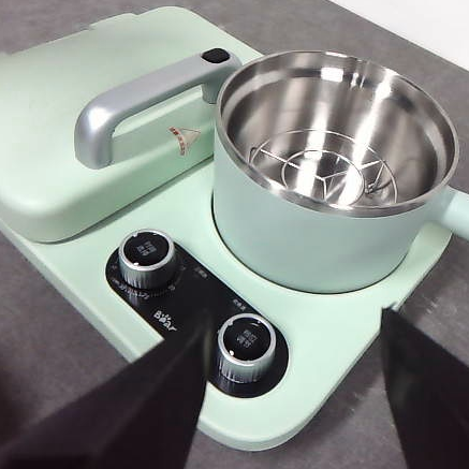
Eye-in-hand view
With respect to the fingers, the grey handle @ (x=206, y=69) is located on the left.
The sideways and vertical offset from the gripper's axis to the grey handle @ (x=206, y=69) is 2.5 inches to the left and 1.6 inches up.
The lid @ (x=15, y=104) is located 12.5 inches from the end effector's fingertips.
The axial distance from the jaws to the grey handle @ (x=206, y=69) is 10.1 inches.
